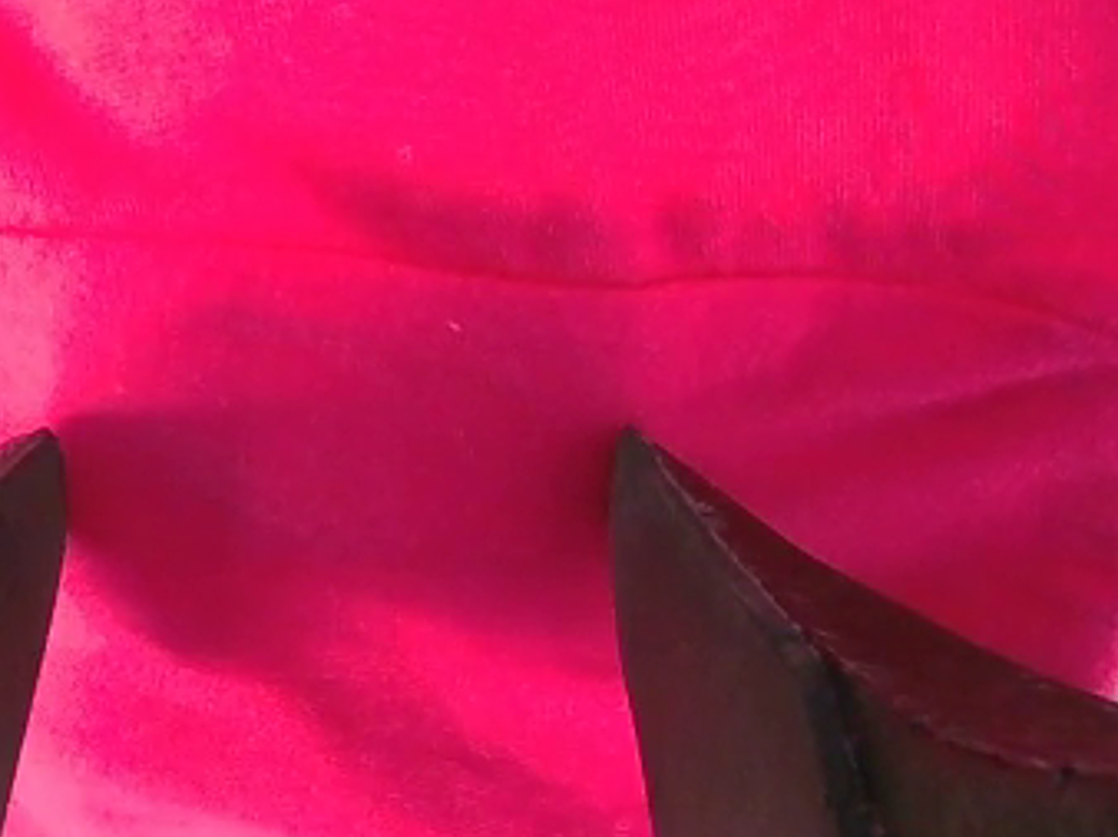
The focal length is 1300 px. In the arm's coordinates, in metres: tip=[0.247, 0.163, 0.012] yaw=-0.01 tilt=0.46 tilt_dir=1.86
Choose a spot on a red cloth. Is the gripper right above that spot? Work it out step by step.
Red cloth: at (339, 21)
Spot straight below the gripper: (330, 472)
Error right in the image ≈ 0.001 m
Error up in the image ≈ 0.052 m
Image right, in the arm's axes = (cos(yaw), sin(yaw)) = (cos(-0.01), sin(-0.01)) = (1.000, -0.010)
Image up, in the arm's axes = (-sin(yaw), cos(yaw)) = (0.010, 1.000)
Move = error right × image right + error up × image up = 0.001 × (1.000, -0.010) + 0.052 × (0.010, 1.000) = (0.002, 0.052) m
Goal = tip + move = (0.247, 0.163) + (0.002, 0.052) = (0.249, 0.215) m
Distance to move = √(0.002² + 0.052²) = 0.052 m
Lined up (within 0.02 m)? 0.052 ≥ 0.02, so no
